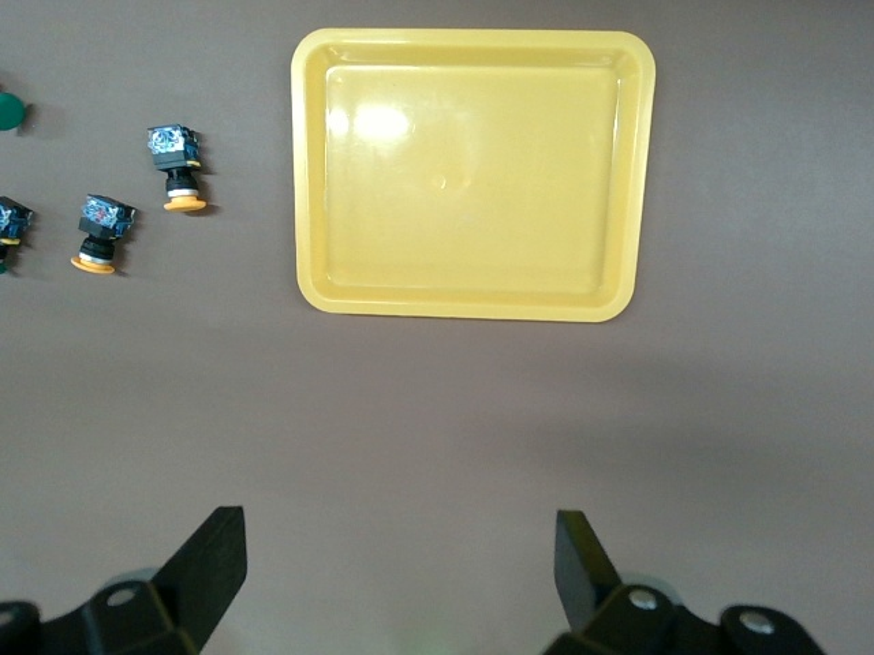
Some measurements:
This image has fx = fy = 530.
Operator: From where the fingers are now, what move reaches the yellow tray at <471, 171>? Give all three directions. In inches, please.
Robot: 1.8 in to the right / 6.9 in up / 15.1 in forward
